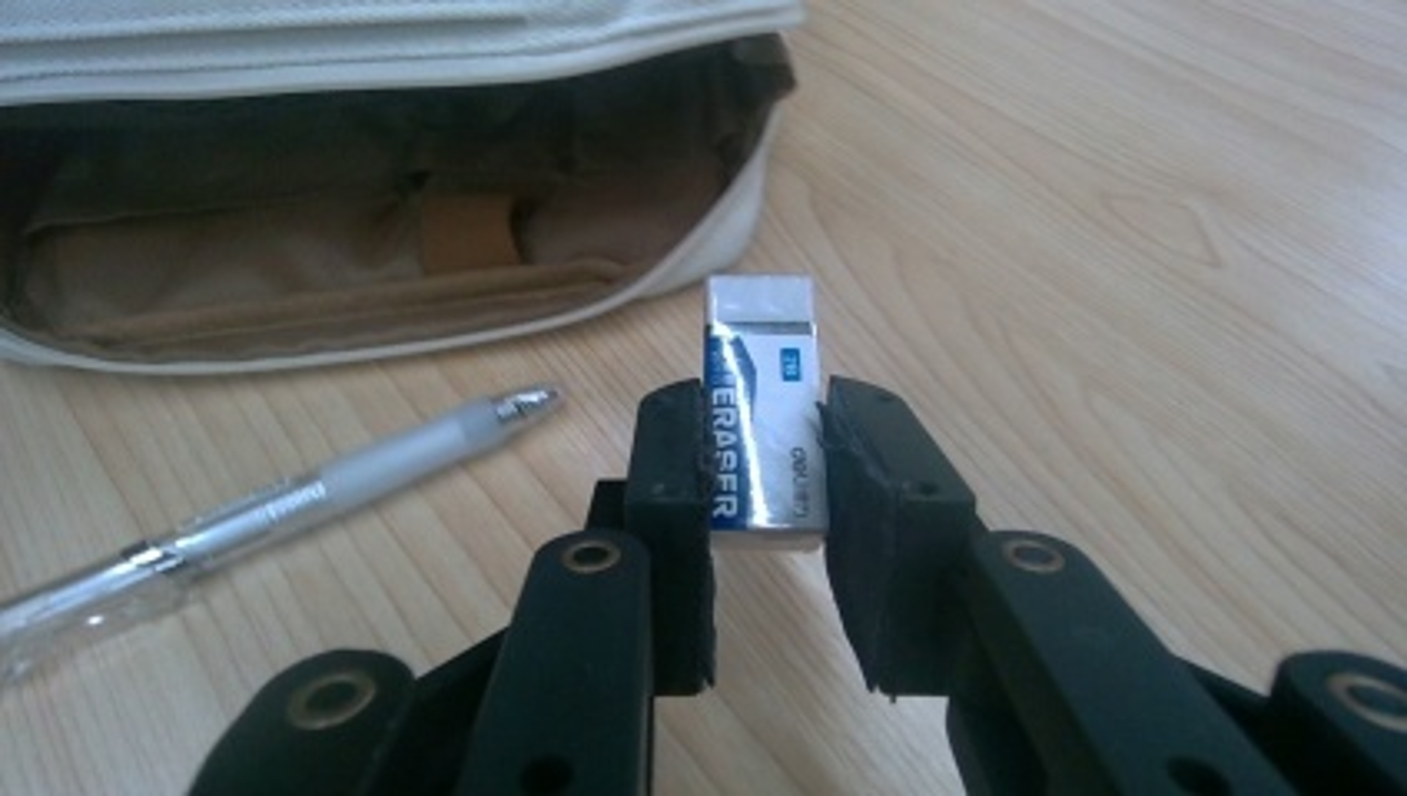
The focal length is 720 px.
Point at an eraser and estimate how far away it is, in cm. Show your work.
Position in the image: (764, 406)
Opposite edges: (759, 278), (770, 543)
Apparent size = √((770 - 759)² + (543 - 278)²) = 265 px
Actual size ≈ 3.5 cm
Distance = focal length · actual size / apparent size = 720 · 3.5 / 265 = 9.5 cm
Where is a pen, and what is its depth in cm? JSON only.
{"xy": [283, 499], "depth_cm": 15.1}
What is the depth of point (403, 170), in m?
0.194
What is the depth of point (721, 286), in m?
0.096
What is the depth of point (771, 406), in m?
0.091
